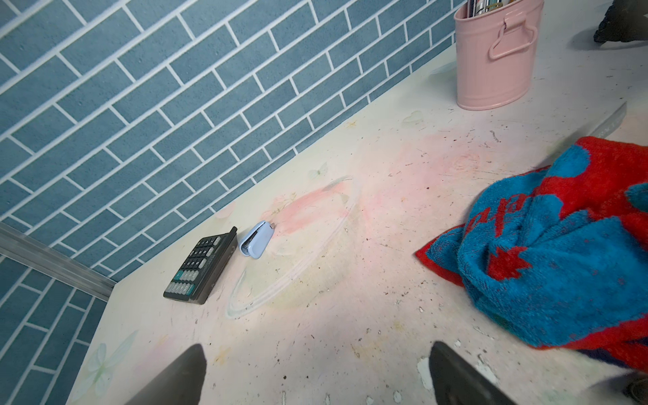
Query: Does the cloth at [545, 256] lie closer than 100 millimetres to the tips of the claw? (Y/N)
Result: N.
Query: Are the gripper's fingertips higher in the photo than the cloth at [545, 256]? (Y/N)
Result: N.
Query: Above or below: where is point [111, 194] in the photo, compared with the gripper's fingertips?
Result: Above.
